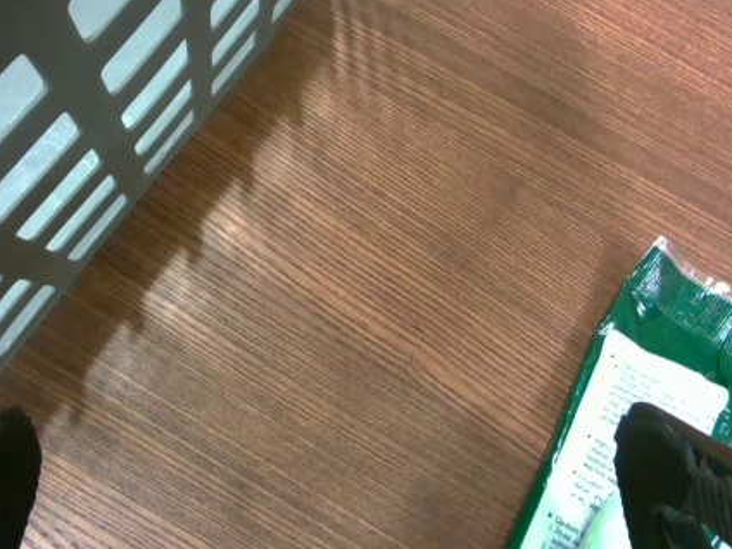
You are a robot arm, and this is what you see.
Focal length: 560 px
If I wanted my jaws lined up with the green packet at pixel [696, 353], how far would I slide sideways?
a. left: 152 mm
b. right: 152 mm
b

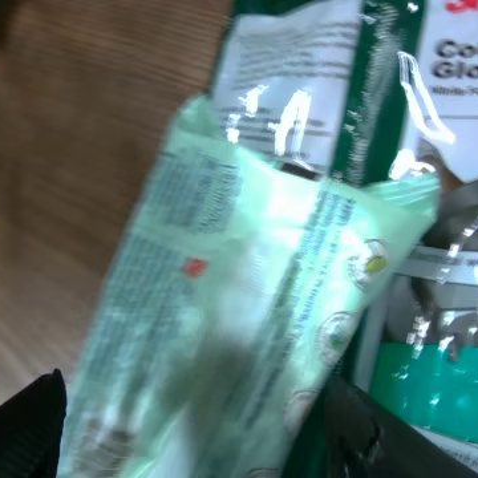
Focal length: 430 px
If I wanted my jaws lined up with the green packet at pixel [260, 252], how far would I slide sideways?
Right: 17 mm

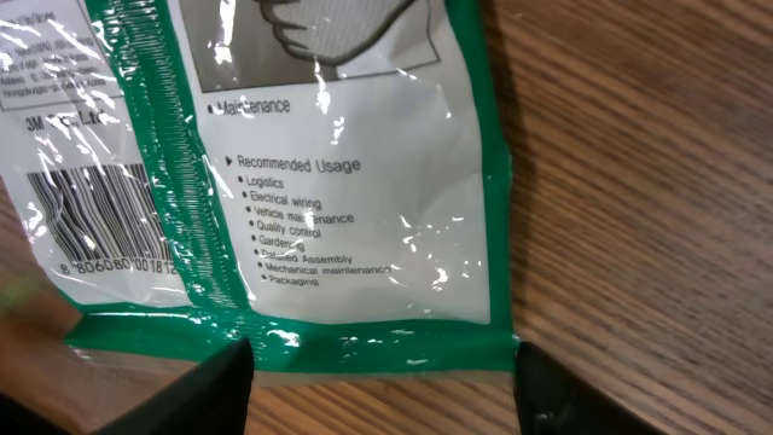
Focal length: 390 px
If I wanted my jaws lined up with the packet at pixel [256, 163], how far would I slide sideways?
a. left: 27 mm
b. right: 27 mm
a

